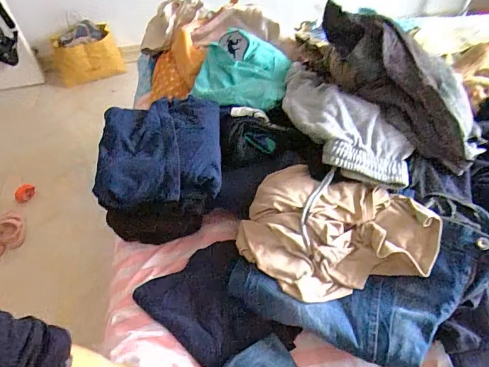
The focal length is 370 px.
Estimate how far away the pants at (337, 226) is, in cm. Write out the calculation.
Edge pixels: (241, 221), (429, 274)
Real size ≈ 32.8 cm
Size in pixels = √((429 − 241)² + (274 − 221)²) = 195 px
Depth = focal length × real size ÷ size in pixels = 370 × 32.8 ÷ 195 = 62.2 cm
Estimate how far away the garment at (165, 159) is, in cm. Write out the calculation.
Edge pixels: (97, 153), (221, 153)
Real size ≈ 22.8 cm
Size in pixels = 221 − 97 = 124 px
Depth = focal length × real size ÷ size in pixels = 370 × 22.8 ÷ 124 = 68.0 cm
